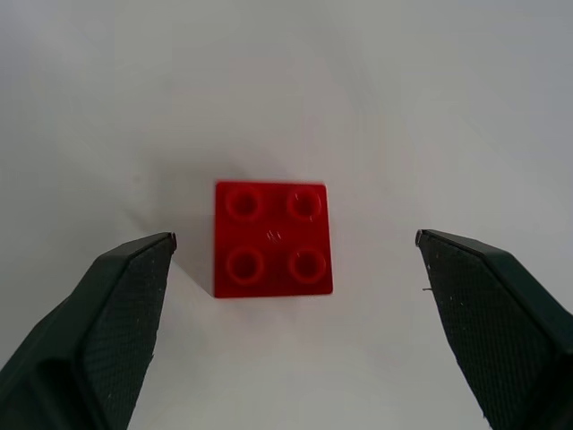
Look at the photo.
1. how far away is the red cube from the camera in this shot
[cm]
9.9 centimetres.
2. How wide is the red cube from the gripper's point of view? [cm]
3.3 centimetres.
